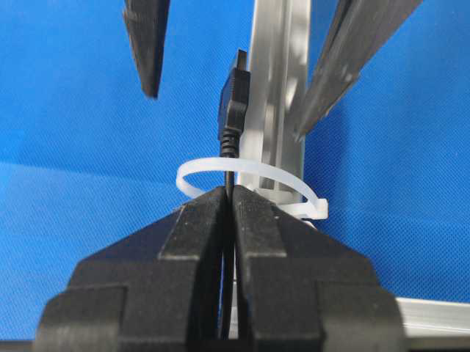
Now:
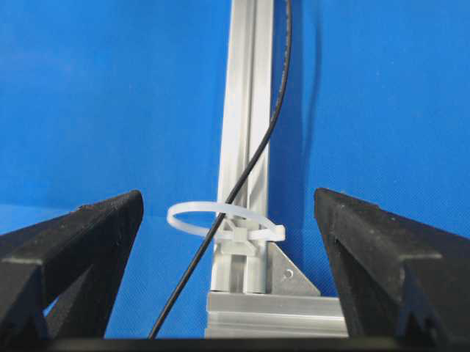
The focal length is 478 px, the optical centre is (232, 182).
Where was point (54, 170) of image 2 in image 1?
[31, 119]
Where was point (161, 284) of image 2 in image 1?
hidden
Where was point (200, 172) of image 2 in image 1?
[214, 130]
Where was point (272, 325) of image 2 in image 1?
hidden
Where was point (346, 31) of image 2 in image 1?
out of view
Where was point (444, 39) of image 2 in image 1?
out of view
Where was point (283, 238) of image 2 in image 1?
[325, 216]
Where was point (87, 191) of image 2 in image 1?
[71, 147]
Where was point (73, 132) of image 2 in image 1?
[57, 74]
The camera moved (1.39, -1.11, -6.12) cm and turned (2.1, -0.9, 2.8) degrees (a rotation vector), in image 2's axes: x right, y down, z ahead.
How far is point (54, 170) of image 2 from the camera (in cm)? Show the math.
Match in image 1: (31, 119)
Lens distortion: small
Corrected for the turn = (31, 119) rotated by (-2.1, 0.9, -2.8) degrees = (38, 147)
Parallax in y = 147 − 170 = -23 px
Pixels from centre = 147 − 182 = -35 px
Depth = (focal length × move down − pixels from centre × move ahead) / parallax = (478 × (-1.11) − (-35) × (-6.12)) / (-23) = (-530.58 − 214.2) / (-23) = -744.78 / (-23) = 32.4 cm
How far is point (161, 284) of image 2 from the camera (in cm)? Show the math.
Match in image 1: hidden, so can't triangulate
Depth ≈ 28.4 cm
